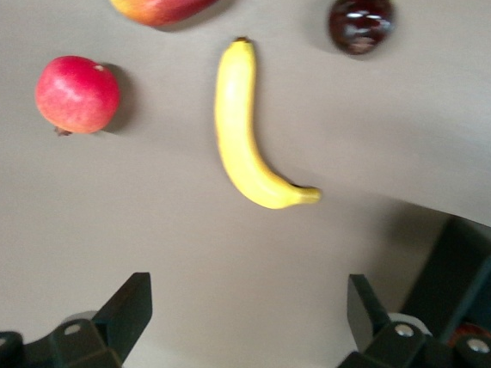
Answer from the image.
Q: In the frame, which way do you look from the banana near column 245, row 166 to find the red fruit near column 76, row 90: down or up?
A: Up.
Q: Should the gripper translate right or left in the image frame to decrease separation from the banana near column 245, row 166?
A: Left.
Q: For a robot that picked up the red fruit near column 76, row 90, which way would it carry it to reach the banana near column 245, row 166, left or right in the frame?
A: Right.
